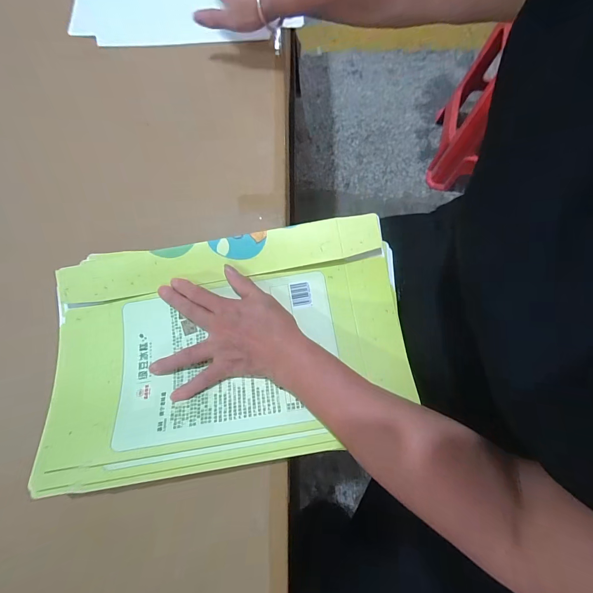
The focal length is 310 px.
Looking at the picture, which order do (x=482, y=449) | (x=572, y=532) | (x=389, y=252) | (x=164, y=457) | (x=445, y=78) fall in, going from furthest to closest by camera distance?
(x=445, y=78), (x=389, y=252), (x=164, y=457), (x=482, y=449), (x=572, y=532)

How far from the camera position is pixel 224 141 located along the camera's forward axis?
0.453 metres

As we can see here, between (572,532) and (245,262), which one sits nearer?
(572,532)

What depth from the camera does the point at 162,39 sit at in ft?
2.260

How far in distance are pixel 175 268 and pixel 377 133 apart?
1.157 m

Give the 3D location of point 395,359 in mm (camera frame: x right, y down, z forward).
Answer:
(110, 70, 340)

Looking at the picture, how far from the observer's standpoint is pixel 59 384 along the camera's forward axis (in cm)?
33.6

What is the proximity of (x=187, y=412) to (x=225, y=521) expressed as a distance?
7.34 inches

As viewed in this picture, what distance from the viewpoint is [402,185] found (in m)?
1.150

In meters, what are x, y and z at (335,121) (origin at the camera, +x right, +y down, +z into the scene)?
(0.158, -0.707, 1.240)

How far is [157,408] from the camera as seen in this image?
1.056ft

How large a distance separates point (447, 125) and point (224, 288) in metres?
1.169

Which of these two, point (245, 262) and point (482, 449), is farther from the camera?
point (245, 262)

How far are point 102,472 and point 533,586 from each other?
1.127 ft

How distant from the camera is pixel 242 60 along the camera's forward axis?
46.9cm

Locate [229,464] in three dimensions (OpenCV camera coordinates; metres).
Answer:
(-0.066, 0.166, 0.302)

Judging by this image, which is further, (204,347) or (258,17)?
(258,17)

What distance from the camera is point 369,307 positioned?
1.165 feet

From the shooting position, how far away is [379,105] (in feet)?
4.120

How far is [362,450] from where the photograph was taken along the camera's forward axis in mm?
256

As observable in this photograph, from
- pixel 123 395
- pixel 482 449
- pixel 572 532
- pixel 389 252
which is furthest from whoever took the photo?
pixel 389 252

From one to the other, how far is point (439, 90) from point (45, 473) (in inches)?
62.97

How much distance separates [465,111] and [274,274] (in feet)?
4.315
